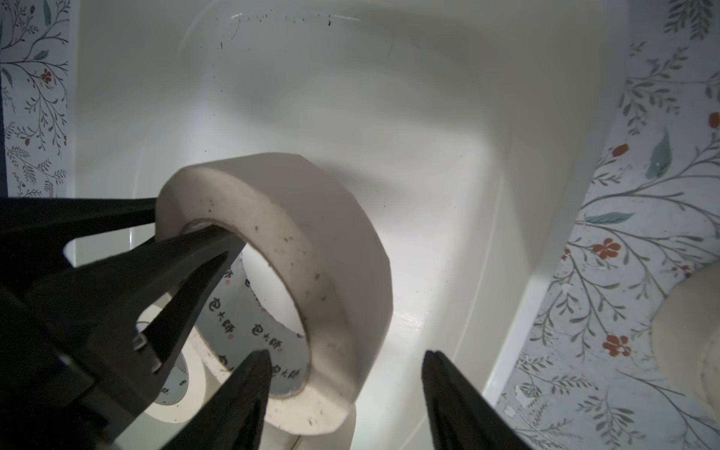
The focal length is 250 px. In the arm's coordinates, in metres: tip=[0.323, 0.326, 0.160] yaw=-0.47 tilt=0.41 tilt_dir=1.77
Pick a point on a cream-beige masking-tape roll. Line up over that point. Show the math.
Cream-beige masking-tape roll: at (266, 195)
Going straight down, the gripper lands at: (350, 363)
Offset right in the image ≈ -0.030 m
Offset up in the image ≈ 0.059 m
Image right, in the arm's axes = (cos(yaw), sin(yaw)) = (cos(-0.47), sin(-0.47)) = (0.892, -0.453)
Image up, in the arm's axes = (-sin(yaw), cos(yaw)) = (0.453, 0.892)
Move = offset right × image right + offset up × image up = -0.030 × (0.892, -0.453) + 0.059 × (0.453, 0.892) = (0.000, 0.066) m
New position = tip + move = (0.323, 0.326) + (0.000, 0.066) = (0.323, 0.392) m
Distance to move = √(0.000² + 0.066²) = 0.066 m
Lined up to begin with (within 0.02 m)? 0.066 ≥ 0.02, so no
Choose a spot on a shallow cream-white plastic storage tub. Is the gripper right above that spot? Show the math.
Shallow cream-white plastic storage tub: at (448, 104)
Going straight down, the gripper lands at: (350, 363)
Offset right in the image ≈ 0.042 m
Offset up in the image ≈ 0.121 m
Image right, in the arm's axes = (cos(yaw), sin(yaw)) = (cos(-0.47), sin(-0.47)) = (0.892, -0.453)
Image up, in the arm's axes = (-sin(yaw), cos(yaw)) = (0.453, 0.892)
Move = offset right × image right + offset up × image up = 0.042 × (0.892, -0.453) + 0.121 × (0.453, 0.892) = (0.092, 0.089) m
New position = tip + move = (0.323, 0.326) + (0.092, 0.089) = (0.415, 0.415) m
Distance to move = √(0.092² + 0.089²) = 0.128 m
Lined up (within 0.02 m)? 0.128 ≥ 0.02, so no
